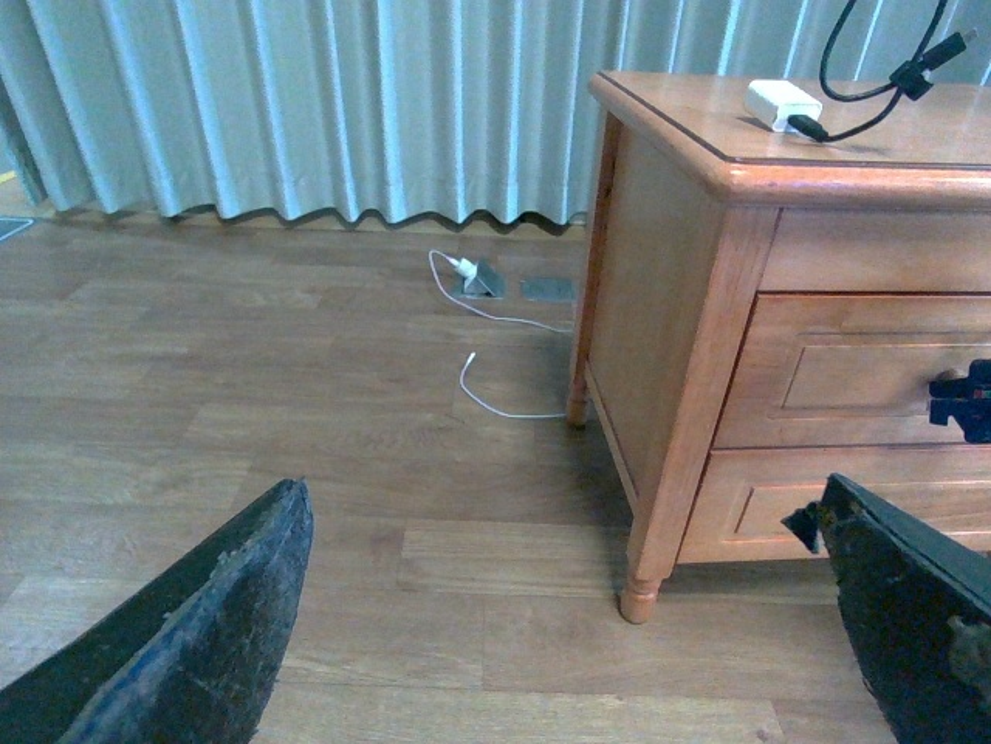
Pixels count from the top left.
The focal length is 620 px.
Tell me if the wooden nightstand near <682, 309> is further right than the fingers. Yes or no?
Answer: Yes.
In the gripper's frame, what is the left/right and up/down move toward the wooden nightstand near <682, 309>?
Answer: Move the gripper 13.9 cm to the right and 12.4 cm down.
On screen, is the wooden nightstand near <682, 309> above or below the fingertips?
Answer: In the frame, the wooden nightstand near <682, 309> is above the fingertips.
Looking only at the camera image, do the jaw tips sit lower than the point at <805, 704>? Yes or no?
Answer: No.
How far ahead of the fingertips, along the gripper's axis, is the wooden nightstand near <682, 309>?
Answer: The wooden nightstand near <682, 309> is 37.1 cm ahead.
